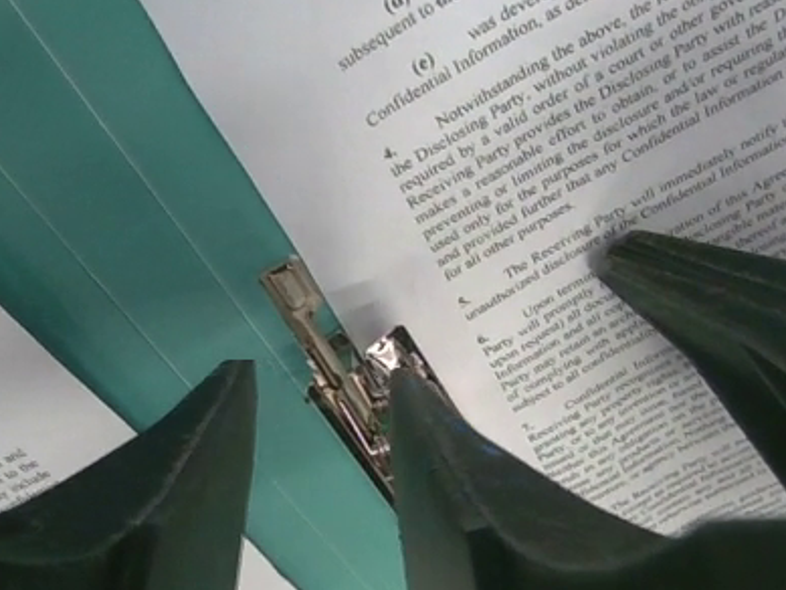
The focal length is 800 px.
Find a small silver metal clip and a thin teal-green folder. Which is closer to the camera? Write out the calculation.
Small silver metal clip: pixel (352, 378), depth ≈ 18.2 cm
Thin teal-green folder: pixel (7, 85), depth ≈ 14.0 cm
Depths: 14.0 < 18.2
Answer: thin teal-green folder
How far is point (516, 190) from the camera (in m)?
0.170
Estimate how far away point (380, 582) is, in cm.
23.4
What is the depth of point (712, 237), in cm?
18.7
